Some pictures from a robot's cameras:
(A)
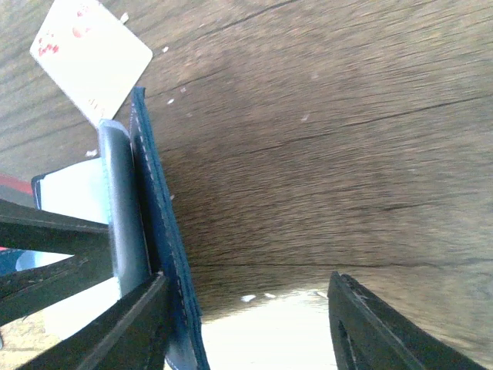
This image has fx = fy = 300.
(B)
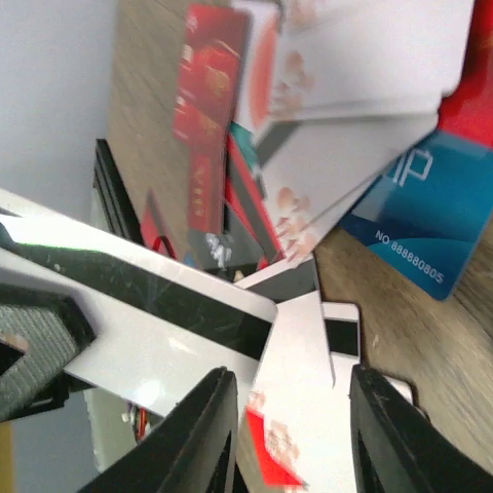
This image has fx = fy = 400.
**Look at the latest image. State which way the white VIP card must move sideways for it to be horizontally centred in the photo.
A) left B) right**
A

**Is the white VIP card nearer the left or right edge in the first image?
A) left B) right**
A

